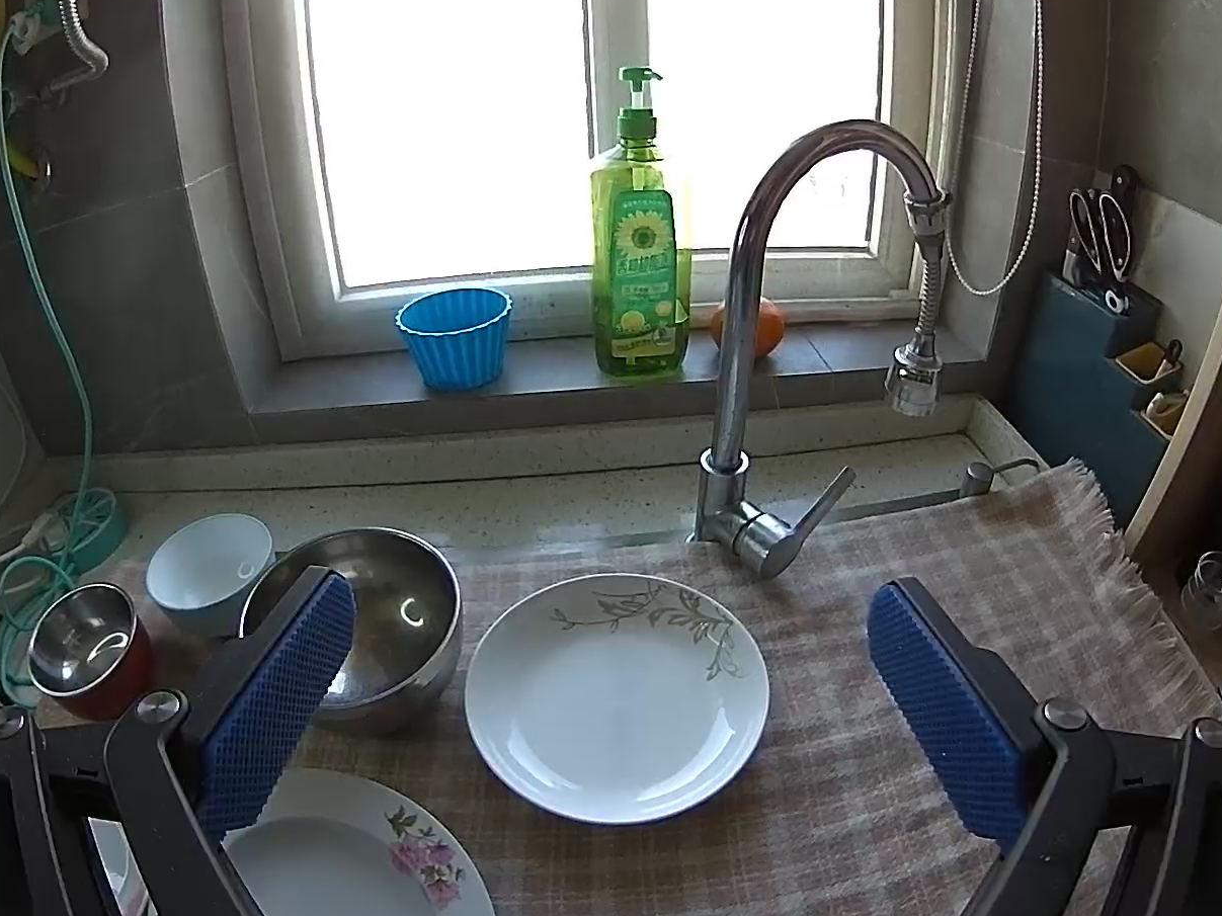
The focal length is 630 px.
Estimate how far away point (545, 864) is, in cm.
26.9
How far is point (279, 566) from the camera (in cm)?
36.9
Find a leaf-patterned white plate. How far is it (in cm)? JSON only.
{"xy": [618, 696], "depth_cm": 36.5}
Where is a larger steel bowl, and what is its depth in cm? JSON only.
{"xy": [383, 631], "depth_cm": 36.8}
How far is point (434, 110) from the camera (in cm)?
57.4
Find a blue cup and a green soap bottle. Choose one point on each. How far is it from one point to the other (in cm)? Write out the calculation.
Blue cup: at (456, 337), depth: about 54.5 cm
Green soap bottle: at (641, 256), depth: about 53.3 cm
Gap across the image: about 17.8 cm
Depth gap = 54.5 - 53.3 = 1.2 cm
Straight-line distance = sqrt(gap across the image^2 + depth gap^2) = sqrt(17.8^2 + 1.2^2) = 17.8 cm
